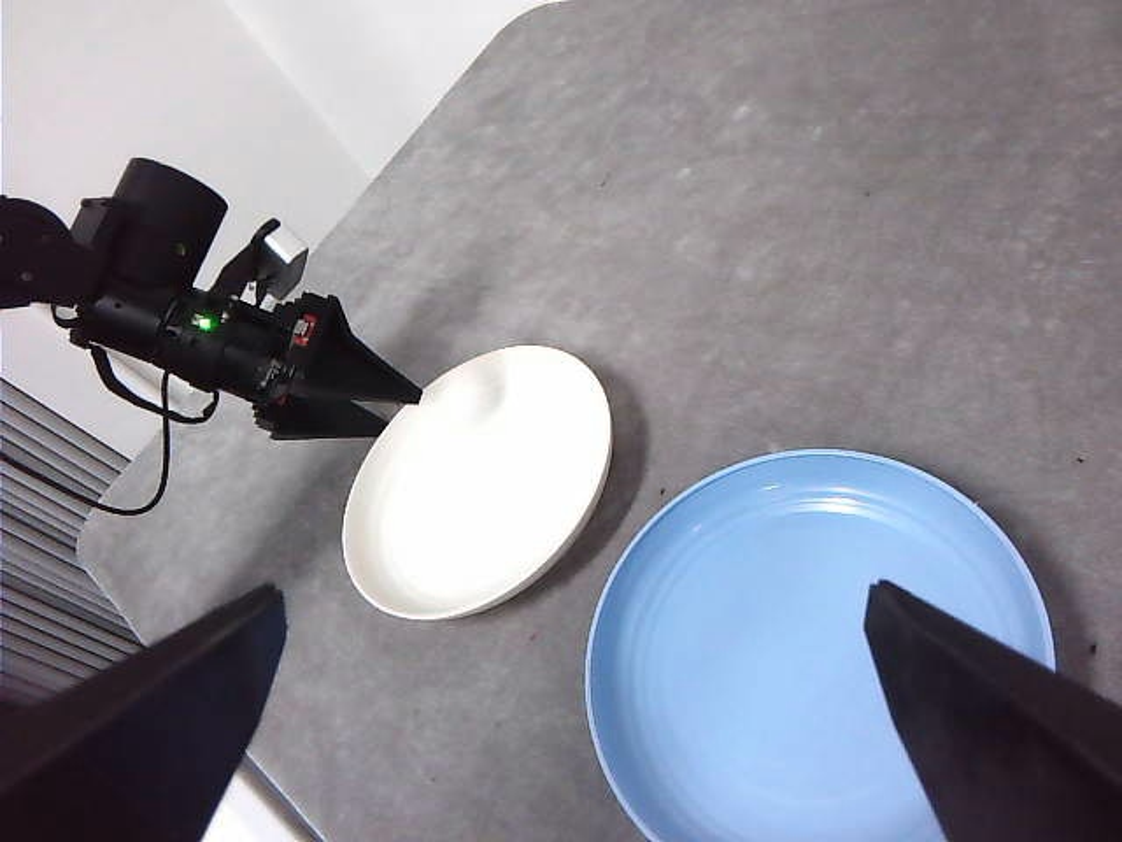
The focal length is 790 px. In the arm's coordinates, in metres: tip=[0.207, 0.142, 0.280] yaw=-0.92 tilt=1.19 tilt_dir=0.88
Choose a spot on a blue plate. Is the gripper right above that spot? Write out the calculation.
Blue plate: pixel (821, 641)
Spot straight below the gripper: below the image
Error right in the image ~ -0.010 m
Error up in the image ~ 0.111 m
Image right, in the arm's axes = (cos(yaw), sin(yaw)) = (cos(-0.92), sin(-0.92)) = (0.606, -0.796)
Image up, in the arm's axes = (-sin(yaw), cos(yaw)) = (0.796, 0.606)
Move = error right * image right + error up * image up = -0.010 * (0.606, -0.796) + 0.111 * (0.796, 0.606) = (0.082, 0.075) m
Target = tip + move = (0.207, 0.142) + (0.082, 0.075) = (0.289, 0.217) m
Length of the move = sqrt(0.082**2 + 0.075**2) = 0.111 m
Lined up (within 0.02 m)? 0.111 >= 0.02, so no
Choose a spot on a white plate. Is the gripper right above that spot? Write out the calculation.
White plate: pixel (477, 481)
Spot straight below the gripper: below the image
Error right in the image ~ -0.200 m
Error up in the image ~ 0.264 m
Image right, in the arm's axes = (cos(yaw), sin(yaw)) = (cos(-0.92), sin(-0.92)) = (0.606, -0.796)
Image up, in the arm's axes = (-sin(yaw), cos(yaw)) = (0.796, 0.606)
Move = error right * image right + error up * image up = -0.200 * (0.606, -0.796) + 0.264 * (0.796, 0.606) = (0.089, 0.319) m
Target = tip + move = (0.207, 0.142) + (0.089, 0.319) = (0.296, 0.461) m
Length of the move = sqrt(0.089**2 + 0.319**2) = 0.331 m
Lined up (within 0.02 m)? 0.331 >= 0.02, so no
